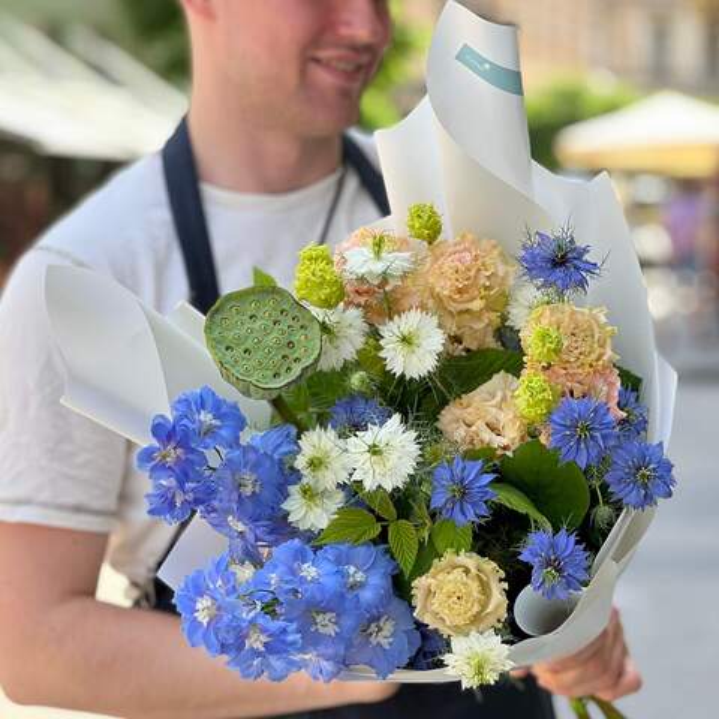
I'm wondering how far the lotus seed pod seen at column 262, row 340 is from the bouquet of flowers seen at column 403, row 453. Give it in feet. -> 0.4 feet
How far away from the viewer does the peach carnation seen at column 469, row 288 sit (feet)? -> 5.3 feet
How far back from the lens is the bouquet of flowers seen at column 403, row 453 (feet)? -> 5.1 feet
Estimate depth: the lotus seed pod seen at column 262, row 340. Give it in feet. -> 5.3 feet
